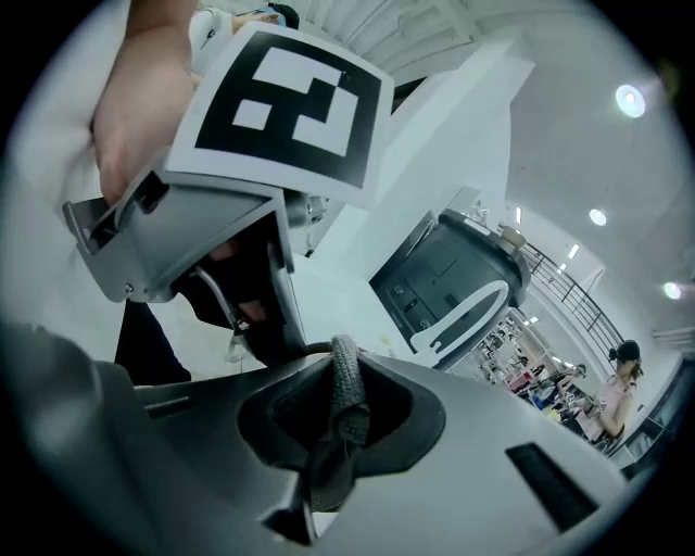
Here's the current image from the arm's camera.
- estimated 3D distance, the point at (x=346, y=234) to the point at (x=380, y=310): 33.7 cm
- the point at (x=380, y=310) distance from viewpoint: 64.8 cm
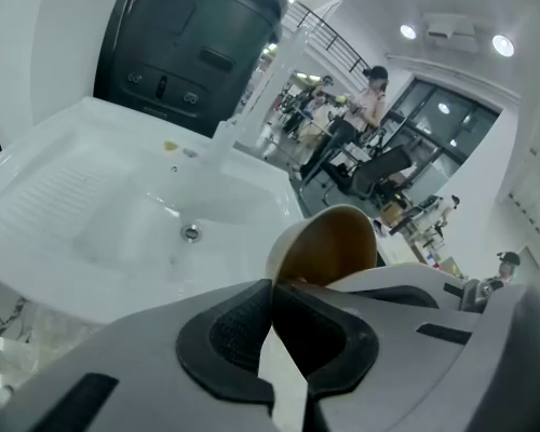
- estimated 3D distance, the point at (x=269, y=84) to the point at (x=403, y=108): 628.2 cm
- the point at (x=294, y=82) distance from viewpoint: 328.1 cm
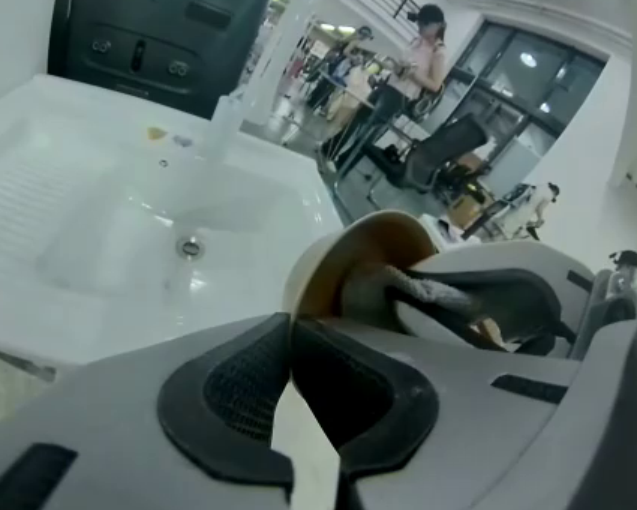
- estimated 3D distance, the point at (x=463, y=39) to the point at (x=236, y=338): 656.2 cm
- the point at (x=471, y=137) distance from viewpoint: 110.8 cm
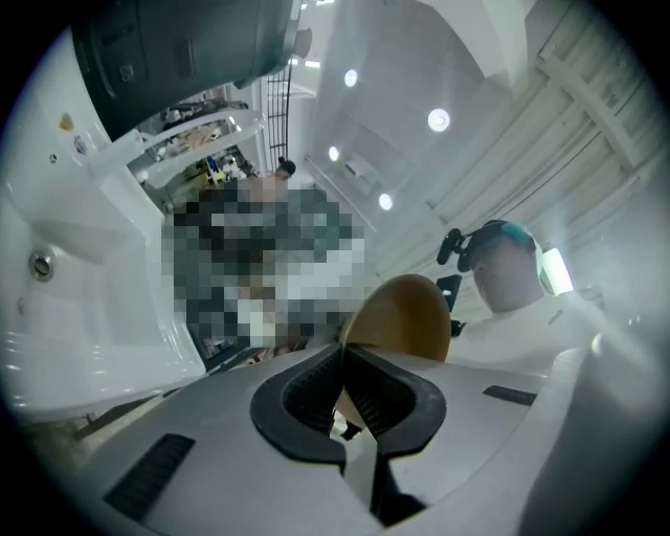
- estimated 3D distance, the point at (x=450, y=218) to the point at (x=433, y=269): 80.6 cm
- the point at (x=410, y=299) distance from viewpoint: 13.7 cm
